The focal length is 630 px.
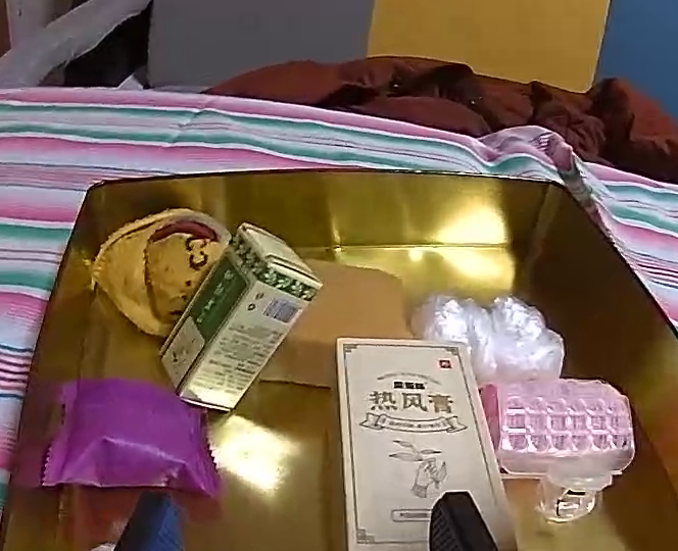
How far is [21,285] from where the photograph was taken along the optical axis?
1.068 feet

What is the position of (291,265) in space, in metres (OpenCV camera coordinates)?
(-0.018, -0.004, 0.244)

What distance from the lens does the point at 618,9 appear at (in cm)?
89.5

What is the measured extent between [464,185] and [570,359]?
0.379 ft

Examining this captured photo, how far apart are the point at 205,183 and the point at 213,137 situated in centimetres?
15.5

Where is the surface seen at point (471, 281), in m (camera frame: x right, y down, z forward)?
(0.077, 0.003, 0.364)

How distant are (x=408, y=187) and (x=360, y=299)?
95 mm

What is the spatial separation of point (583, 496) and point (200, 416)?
0.525 ft

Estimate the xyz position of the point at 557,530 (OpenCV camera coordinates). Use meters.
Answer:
(0.093, 0.104, 0.238)

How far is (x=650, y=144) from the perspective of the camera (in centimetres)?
70.2

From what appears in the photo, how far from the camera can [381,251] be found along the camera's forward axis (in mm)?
371

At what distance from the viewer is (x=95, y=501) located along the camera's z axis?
0.221m

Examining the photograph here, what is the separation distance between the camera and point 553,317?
348mm

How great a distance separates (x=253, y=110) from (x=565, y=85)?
2.130 feet

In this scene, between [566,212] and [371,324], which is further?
[566,212]

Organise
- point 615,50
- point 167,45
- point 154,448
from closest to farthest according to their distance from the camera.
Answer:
point 154,448
point 615,50
point 167,45

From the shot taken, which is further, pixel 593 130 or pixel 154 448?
pixel 593 130

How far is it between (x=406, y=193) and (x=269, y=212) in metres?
0.079

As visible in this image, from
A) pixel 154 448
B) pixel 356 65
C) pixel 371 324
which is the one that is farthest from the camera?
pixel 356 65

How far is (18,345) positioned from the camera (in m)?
0.290

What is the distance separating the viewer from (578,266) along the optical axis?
0.341 meters

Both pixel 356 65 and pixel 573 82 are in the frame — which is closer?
pixel 356 65

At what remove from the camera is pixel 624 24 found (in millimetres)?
904
